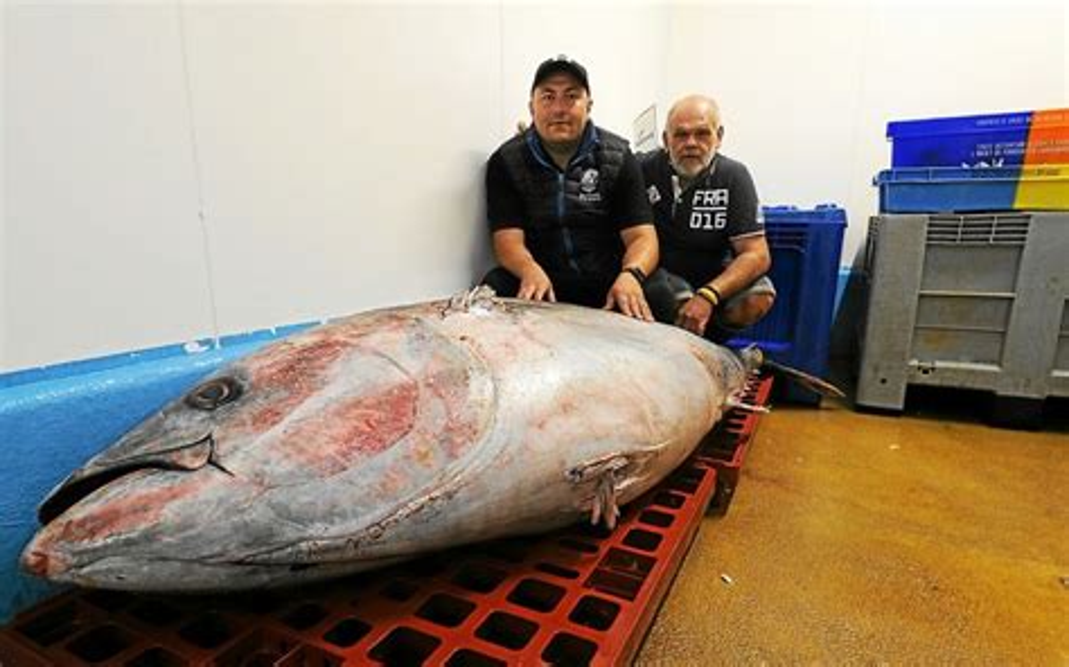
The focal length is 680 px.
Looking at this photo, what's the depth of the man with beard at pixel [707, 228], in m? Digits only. 2.34
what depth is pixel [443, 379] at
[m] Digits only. 0.99
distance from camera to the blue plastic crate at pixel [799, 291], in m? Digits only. 2.53
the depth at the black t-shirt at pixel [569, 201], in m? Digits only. 1.98
